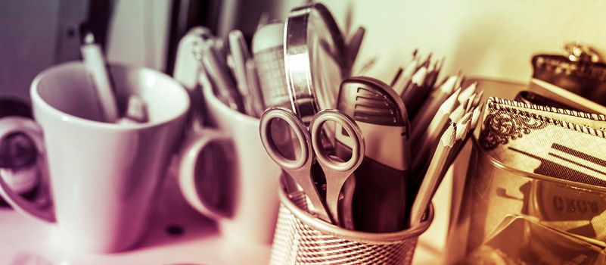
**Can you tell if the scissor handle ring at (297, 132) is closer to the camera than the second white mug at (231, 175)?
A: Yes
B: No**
A: Yes

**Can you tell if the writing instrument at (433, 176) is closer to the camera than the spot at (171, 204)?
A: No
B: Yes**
B: Yes

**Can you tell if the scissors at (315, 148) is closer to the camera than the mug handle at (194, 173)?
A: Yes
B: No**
A: Yes

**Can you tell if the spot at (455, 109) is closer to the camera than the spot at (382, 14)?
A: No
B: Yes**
B: Yes

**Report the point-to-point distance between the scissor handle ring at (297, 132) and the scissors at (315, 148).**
13mm

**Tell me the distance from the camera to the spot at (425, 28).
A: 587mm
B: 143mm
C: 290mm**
A: 587mm

